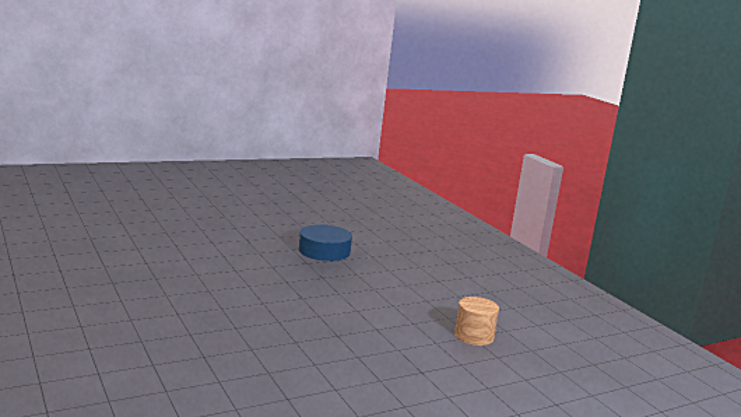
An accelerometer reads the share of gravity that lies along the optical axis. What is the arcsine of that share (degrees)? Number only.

18

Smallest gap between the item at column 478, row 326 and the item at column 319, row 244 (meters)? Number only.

0.174

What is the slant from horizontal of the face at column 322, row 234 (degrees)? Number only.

1

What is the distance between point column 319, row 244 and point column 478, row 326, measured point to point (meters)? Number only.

0.214

